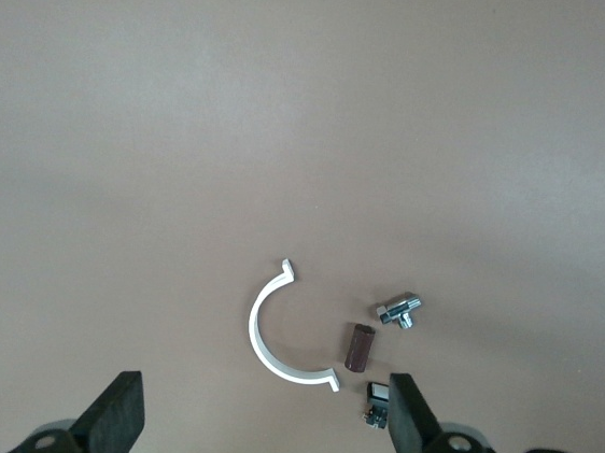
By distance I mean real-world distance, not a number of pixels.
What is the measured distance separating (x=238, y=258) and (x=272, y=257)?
4.9 cm

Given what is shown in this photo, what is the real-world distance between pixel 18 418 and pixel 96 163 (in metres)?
0.447

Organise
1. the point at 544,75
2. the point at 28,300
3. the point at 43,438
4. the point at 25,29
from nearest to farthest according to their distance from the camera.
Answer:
the point at 43,438 < the point at 544,75 < the point at 25,29 < the point at 28,300

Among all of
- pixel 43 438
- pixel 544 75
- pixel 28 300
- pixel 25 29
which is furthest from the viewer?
pixel 28 300

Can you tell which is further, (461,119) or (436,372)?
(436,372)

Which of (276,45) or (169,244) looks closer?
(276,45)

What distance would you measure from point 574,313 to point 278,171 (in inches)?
17.44

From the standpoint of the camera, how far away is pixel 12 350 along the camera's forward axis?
63.9 centimetres

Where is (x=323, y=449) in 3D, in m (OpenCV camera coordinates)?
(0.032, 0.340, 0.623)

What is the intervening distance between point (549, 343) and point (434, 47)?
424 mm

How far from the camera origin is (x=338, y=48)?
535 millimetres

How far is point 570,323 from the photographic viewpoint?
0.566 metres

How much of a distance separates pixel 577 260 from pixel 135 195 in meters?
0.607

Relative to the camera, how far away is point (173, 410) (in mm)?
633

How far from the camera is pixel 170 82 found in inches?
21.95

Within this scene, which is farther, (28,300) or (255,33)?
(28,300)

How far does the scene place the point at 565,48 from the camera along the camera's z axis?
1.692 feet

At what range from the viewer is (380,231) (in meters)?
0.567

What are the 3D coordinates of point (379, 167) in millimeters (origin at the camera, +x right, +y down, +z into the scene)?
(101, -78, 554)

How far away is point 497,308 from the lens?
0.571 m

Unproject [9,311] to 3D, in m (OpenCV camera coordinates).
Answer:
(-0.457, 0.132, 0.629)

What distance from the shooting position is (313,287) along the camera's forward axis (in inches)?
23.06

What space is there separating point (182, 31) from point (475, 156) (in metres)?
0.413
